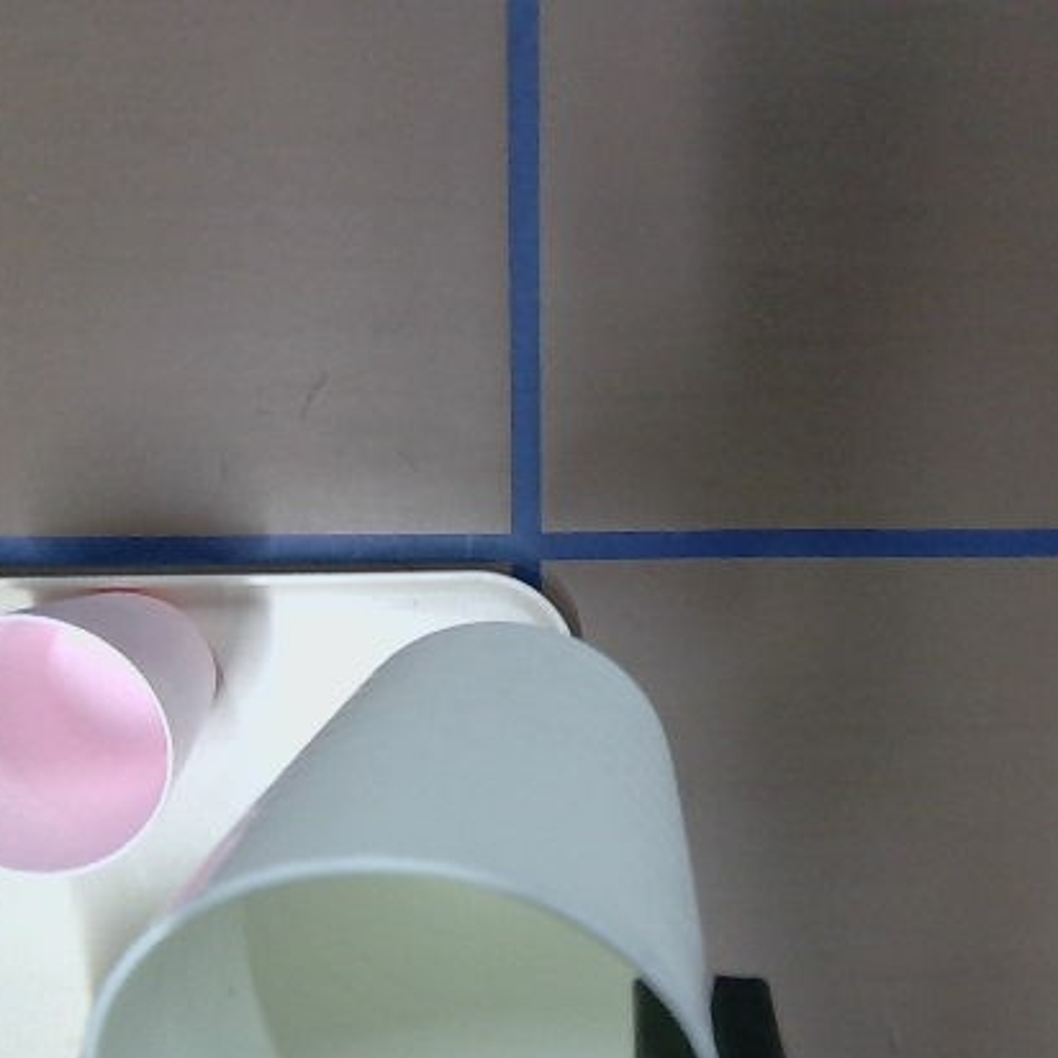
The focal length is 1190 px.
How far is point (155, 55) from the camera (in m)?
0.361
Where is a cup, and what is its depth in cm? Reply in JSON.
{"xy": [44, 725], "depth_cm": 38.0}
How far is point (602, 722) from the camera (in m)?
0.182
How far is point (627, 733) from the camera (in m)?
0.187
